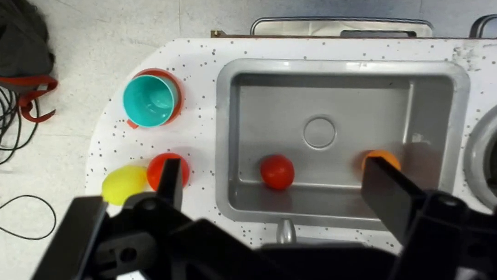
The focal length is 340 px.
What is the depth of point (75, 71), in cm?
97.3
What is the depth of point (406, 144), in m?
0.41
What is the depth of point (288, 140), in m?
0.44
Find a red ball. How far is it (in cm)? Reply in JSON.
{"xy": [277, 171], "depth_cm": 41.6}
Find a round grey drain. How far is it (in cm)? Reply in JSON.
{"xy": [318, 131], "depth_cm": 43.1}
